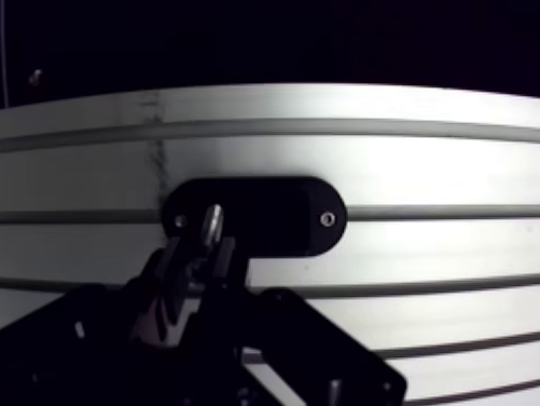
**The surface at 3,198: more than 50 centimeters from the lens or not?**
nope

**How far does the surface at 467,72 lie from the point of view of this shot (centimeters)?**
I'd estimate 21.4 centimeters.

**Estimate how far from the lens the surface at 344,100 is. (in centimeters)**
Roughly 22.1 centimeters from the viewpoint.

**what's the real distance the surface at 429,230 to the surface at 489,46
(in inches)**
Straight line: 4.7 inches.

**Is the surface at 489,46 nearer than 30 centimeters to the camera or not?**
yep

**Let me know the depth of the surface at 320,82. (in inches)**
Approximately 8.6 inches.

